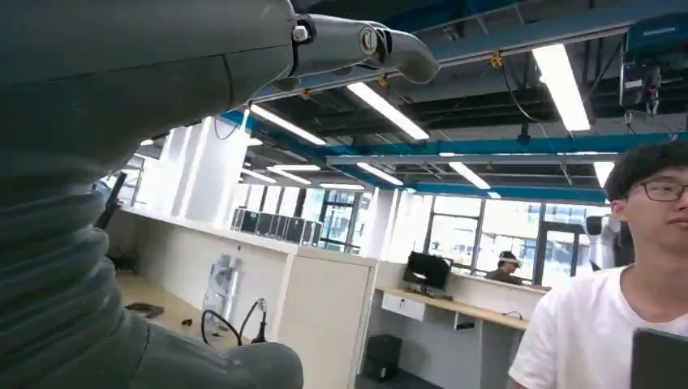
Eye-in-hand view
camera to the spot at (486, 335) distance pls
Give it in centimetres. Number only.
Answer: 212.2
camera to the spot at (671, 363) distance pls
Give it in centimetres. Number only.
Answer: 20.5
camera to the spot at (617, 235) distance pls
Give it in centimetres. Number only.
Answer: 130.0
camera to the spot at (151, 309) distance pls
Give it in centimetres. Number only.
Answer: 86.7
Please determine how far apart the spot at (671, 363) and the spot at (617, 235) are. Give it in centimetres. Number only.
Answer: 136.3
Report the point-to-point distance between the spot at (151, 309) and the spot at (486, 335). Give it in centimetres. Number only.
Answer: 190.2
